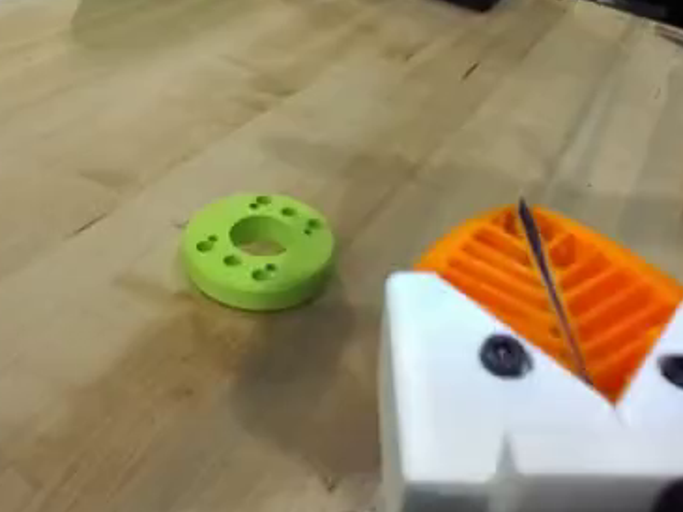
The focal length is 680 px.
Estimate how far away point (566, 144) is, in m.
0.59
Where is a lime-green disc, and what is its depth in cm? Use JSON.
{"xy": [259, 243], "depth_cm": 42.3}
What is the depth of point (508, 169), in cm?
54.7
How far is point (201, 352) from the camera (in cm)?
35.5
